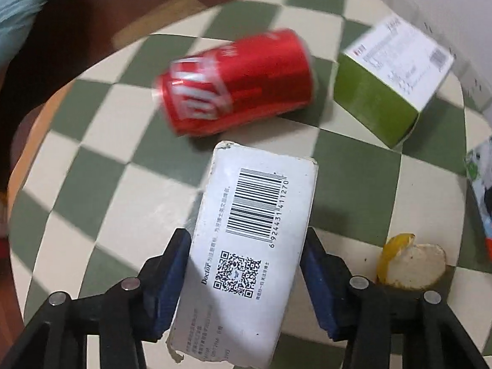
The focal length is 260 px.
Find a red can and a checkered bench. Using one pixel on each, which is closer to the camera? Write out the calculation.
Red can: pixel (236, 82), depth: about 19.5 cm
Checkered bench: pixel (81, 200), depth: about 23.2 cm
Comparison: 19.5 < 23.2
Closer to the camera: red can
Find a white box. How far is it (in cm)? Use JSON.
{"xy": [250, 251], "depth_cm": 10.1}
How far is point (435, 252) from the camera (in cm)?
15.1
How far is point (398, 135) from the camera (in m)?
0.192
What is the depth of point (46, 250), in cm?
21.5
